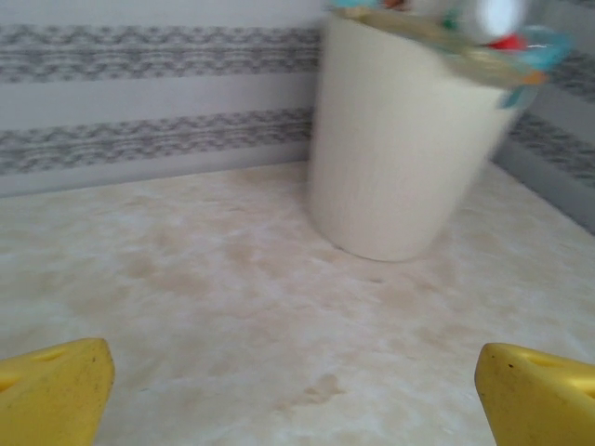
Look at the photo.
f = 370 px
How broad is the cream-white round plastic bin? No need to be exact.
I'd say 21 centimetres.

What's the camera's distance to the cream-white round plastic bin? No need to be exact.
37 centimetres, roughly.

